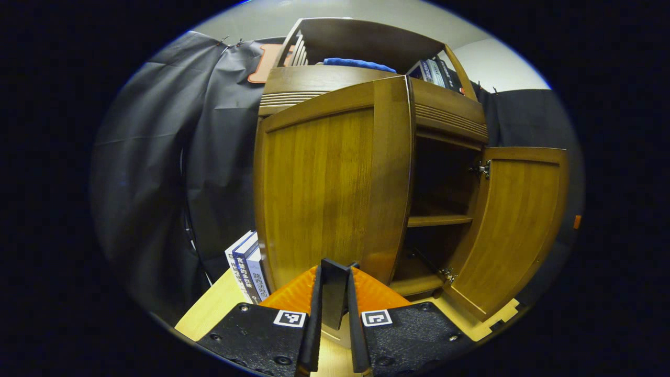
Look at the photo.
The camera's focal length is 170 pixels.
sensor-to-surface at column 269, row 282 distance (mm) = 325
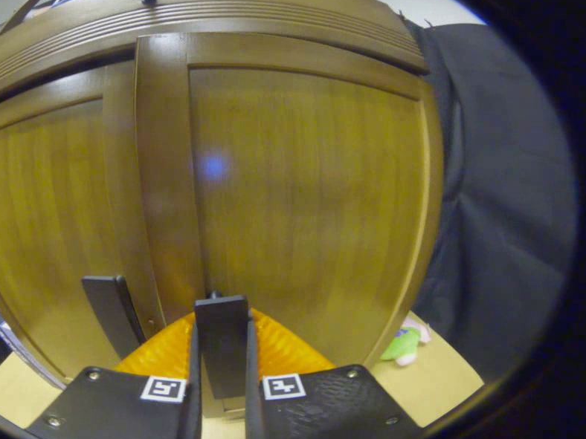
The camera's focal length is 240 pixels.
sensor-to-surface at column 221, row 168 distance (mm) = 140
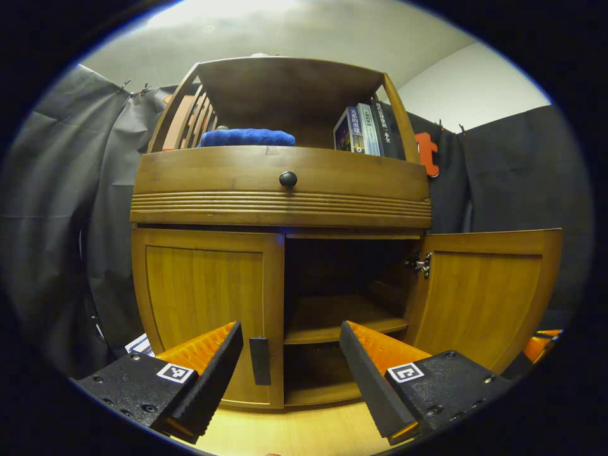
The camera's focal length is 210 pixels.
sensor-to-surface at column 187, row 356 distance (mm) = 78
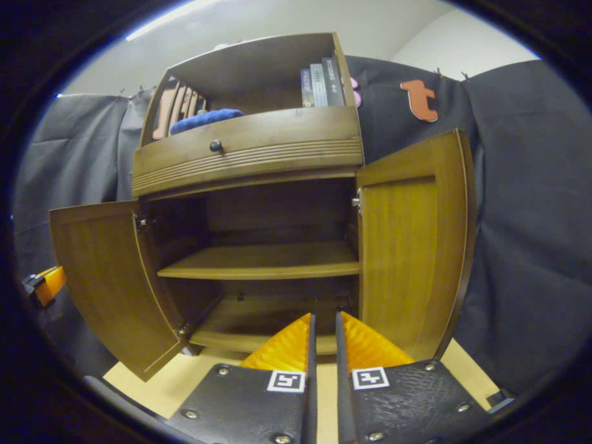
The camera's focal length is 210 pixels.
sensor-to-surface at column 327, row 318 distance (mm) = 618
